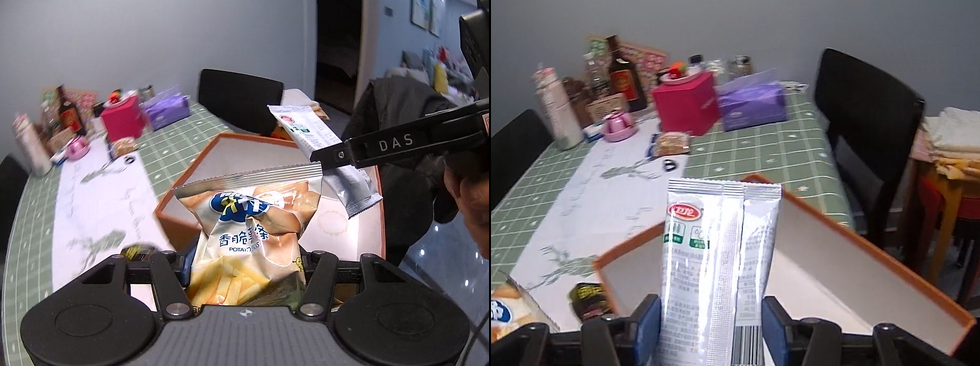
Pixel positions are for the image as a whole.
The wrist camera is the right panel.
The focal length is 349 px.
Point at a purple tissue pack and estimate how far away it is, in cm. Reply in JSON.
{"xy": [752, 104], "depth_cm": 72.9}
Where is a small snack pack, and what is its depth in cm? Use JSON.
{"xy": [674, 143], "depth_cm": 72.8}
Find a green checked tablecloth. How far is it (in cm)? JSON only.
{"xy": [764, 155], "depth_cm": 65.8}
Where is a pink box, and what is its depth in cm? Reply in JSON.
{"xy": [687, 104], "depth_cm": 74.3}
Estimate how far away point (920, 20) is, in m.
0.771
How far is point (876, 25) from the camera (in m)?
0.814
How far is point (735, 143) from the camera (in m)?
0.721
